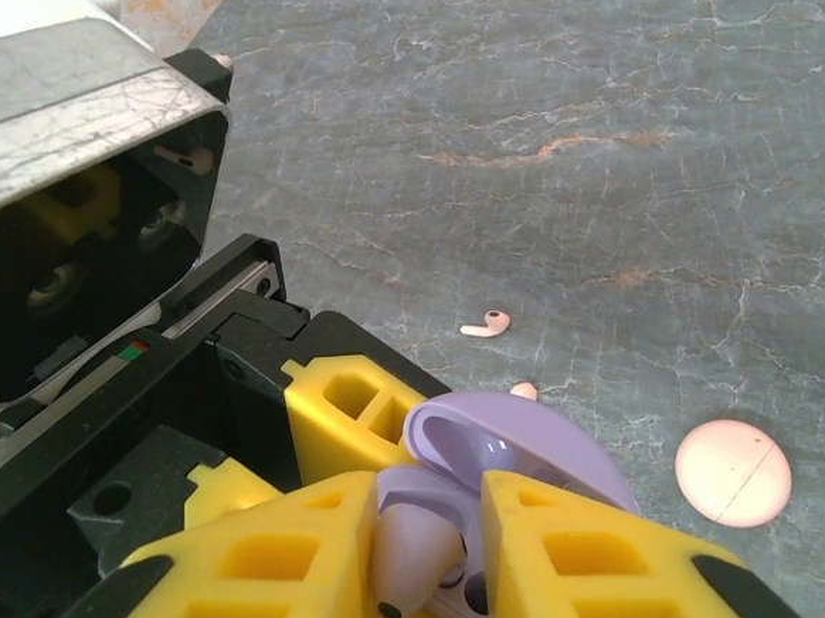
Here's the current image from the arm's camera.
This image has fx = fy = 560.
**Which way should a virtual pan shift the view, left or right, so that the closed pink case at pixel (734, 472) drifts toward the edge?**
left

**A person stands in front of the camera, facing it. Which of their hands, left or right, is nearer to the closed pink case at pixel (734, 472)?**
left

